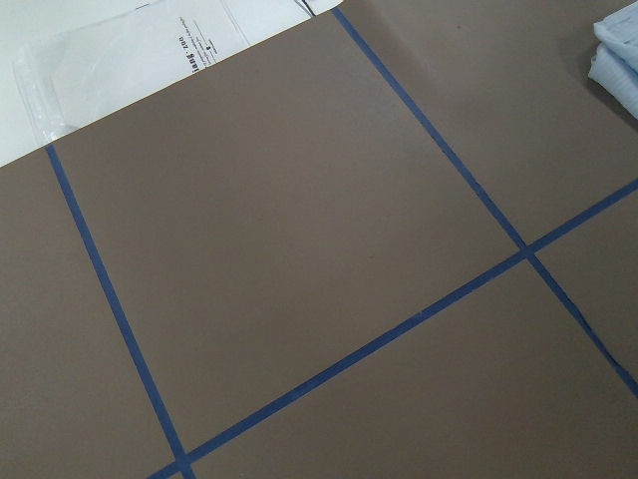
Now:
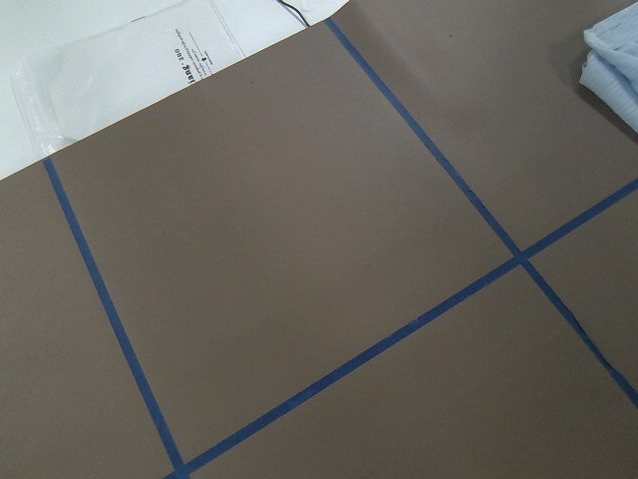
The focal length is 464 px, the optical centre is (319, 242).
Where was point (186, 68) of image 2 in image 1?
[190, 57]
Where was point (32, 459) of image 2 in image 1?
[32, 447]
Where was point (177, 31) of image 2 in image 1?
[182, 19]
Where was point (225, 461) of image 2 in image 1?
[226, 451]
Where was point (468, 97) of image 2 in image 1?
[475, 89]
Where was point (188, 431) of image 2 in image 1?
[190, 421]
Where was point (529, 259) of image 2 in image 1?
[535, 253]
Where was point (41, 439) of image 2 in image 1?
[41, 427]
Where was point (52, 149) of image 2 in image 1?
[54, 136]
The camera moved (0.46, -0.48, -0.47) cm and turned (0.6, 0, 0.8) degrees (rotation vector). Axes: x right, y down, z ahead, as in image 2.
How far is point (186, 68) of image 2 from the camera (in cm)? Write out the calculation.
In image 1: (190, 57)
Lens distortion: small
Without the rotation = (190, 57) rotated by (-0.6, 0, -0.8) degrees = (188, 64)
Disparity in y = 64 - 68 = -4 px, too small to triangulate
Depth by eye ≈ 73.1 cm
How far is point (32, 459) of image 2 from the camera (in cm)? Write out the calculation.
In image 1: (32, 447)
Lens distortion: small
Without the rotation = (32, 447) rotated by (-0.6, 0, -0.8) degrees = (34, 457)
Disparity in x = 34 - 32 = 2 px, too small to triangulate
Depth by eye ≈ 44.1 cm
